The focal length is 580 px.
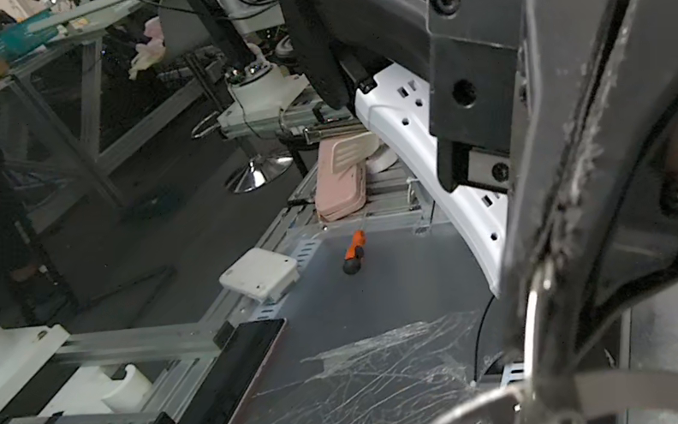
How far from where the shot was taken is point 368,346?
0.685m

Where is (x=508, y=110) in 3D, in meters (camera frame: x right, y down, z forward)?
(0.043, -0.025, 0.144)

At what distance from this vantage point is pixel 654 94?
0.278 ft

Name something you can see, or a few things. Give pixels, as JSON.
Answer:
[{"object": "keyring", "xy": [650, 394]}]

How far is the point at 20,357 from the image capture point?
0.937m

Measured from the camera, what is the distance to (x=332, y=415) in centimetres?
63.9

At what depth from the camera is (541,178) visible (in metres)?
0.079

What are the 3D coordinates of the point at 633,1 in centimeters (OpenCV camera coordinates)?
(5.5, -3.9, 10.0)

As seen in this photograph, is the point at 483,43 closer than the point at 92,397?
Yes

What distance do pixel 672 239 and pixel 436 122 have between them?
70 millimetres

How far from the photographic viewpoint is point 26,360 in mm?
940

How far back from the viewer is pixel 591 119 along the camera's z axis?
84mm

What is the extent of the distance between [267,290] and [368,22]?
1.702 ft

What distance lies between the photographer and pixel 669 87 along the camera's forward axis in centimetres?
8.6

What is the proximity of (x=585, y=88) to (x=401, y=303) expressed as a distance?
63.4cm

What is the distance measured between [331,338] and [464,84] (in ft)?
1.972

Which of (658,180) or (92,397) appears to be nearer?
(658,180)
